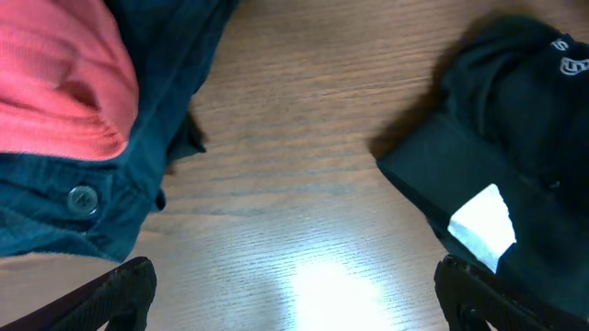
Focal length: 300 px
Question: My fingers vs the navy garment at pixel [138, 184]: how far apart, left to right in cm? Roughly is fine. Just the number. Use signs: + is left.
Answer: +10

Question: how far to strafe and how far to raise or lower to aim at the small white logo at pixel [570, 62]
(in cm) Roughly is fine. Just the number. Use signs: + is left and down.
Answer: -21, -4

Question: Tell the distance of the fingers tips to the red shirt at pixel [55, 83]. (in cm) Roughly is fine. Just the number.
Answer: 13

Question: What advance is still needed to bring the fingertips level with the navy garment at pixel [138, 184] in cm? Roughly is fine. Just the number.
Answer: 9

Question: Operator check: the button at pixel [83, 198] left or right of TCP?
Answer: left

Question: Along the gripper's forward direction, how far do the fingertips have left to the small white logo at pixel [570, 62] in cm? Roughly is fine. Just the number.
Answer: 17

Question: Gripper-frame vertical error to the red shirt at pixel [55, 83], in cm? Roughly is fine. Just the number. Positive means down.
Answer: -5

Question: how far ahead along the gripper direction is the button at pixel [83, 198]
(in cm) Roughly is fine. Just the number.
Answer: 7

